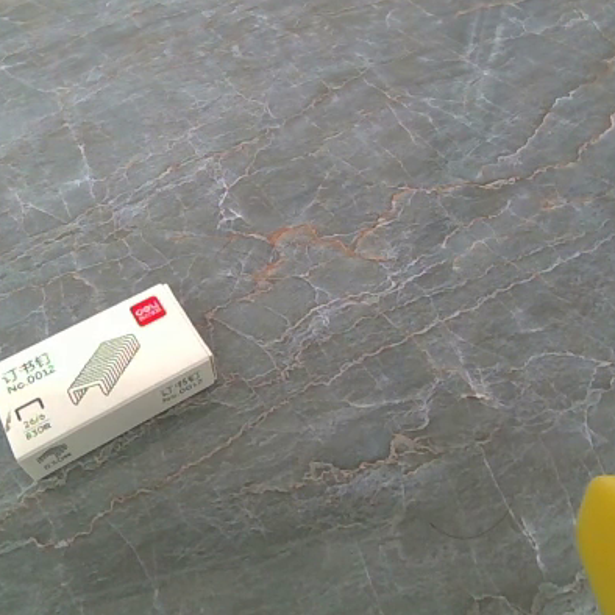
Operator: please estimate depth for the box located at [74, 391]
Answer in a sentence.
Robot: In camera coordinates, the box located at [74, 391] has a depth of 6.3 inches.
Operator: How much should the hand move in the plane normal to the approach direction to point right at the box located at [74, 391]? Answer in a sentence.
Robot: The gripper should go 2.1 inches to the left and 1.0 inches down.
